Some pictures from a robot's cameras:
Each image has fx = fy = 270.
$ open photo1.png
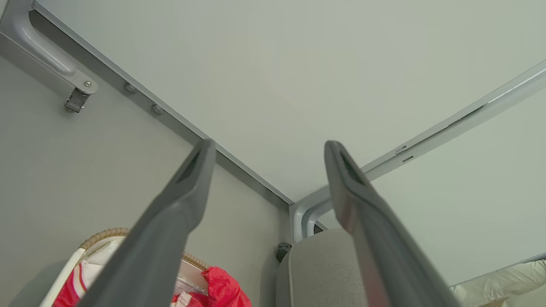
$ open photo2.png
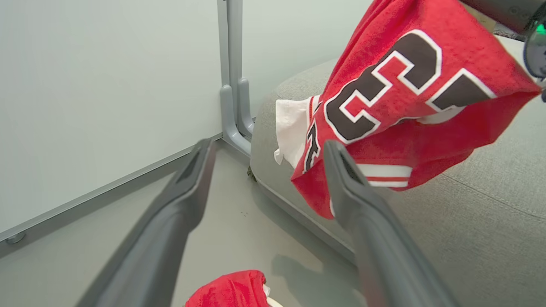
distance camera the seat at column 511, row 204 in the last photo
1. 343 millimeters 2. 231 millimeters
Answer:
1.
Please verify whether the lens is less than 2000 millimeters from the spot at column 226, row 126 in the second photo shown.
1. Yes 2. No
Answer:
1.
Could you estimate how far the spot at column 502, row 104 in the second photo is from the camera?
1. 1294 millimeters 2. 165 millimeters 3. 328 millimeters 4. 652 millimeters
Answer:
2.
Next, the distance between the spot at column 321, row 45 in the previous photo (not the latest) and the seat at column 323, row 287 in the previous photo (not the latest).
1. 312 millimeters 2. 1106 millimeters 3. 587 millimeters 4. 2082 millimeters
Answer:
3.
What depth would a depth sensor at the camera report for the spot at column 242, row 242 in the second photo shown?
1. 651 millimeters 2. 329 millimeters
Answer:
1.
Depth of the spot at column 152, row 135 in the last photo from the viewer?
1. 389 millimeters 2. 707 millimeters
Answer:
2.
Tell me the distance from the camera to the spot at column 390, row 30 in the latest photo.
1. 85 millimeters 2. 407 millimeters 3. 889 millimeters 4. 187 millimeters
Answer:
4.
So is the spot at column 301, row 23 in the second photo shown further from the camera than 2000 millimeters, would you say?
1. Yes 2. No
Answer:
2.
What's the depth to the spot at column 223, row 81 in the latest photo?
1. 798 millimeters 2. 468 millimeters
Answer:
1.
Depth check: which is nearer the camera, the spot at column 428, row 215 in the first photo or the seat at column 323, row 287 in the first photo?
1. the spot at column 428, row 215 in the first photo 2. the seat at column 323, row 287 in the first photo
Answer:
2.
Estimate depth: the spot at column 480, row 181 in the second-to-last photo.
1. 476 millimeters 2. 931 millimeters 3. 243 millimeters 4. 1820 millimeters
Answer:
2.
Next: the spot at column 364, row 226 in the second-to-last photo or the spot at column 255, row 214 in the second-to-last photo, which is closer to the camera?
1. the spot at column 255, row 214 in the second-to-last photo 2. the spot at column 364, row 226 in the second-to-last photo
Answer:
2.
